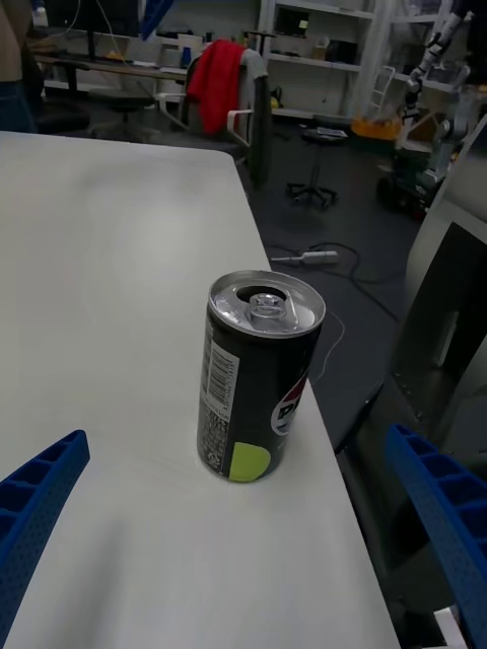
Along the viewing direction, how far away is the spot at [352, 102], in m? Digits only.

5.526

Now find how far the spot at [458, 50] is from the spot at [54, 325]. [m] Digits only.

3.971

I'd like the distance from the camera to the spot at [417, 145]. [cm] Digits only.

443.7

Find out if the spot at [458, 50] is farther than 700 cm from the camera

no

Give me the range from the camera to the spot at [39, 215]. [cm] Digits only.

46.9

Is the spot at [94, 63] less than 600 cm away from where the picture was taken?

yes

